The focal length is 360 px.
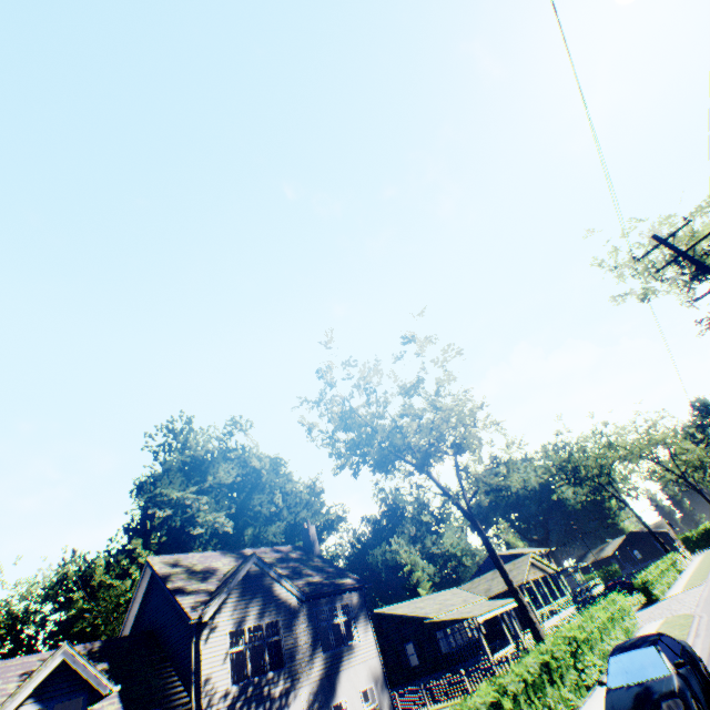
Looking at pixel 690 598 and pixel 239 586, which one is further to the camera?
pixel 690 598

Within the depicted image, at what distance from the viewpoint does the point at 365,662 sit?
19141 millimetres

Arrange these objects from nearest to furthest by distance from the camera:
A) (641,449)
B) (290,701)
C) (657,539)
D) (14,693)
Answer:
(14,693)
(290,701)
(657,539)
(641,449)

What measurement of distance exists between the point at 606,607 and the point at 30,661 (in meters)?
27.6

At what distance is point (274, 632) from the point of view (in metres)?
17.4

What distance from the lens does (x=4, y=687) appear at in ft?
43.4

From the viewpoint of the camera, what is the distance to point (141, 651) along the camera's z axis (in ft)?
53.9

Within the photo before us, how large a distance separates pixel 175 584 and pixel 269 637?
5.28 metres

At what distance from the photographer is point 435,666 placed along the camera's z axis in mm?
28844

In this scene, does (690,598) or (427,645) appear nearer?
(690,598)

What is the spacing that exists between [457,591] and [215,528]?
31.4 meters

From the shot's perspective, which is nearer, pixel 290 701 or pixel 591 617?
pixel 290 701

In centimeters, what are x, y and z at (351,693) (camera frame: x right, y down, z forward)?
(-19, 1681, 1761)

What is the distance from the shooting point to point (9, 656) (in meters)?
33.6

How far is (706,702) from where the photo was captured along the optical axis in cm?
848

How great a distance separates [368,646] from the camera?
19.9m

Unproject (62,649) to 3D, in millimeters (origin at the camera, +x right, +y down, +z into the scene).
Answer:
(-9830, 9904, 11938)

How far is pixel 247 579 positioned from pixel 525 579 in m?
31.3

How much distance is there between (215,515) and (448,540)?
148ft

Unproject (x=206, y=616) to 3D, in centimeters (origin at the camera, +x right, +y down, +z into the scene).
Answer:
(-634, 1119, 1520)

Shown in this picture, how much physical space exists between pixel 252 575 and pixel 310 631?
418 cm

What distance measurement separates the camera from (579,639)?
619 inches

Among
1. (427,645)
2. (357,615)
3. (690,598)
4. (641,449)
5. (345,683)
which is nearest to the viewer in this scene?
(345,683)
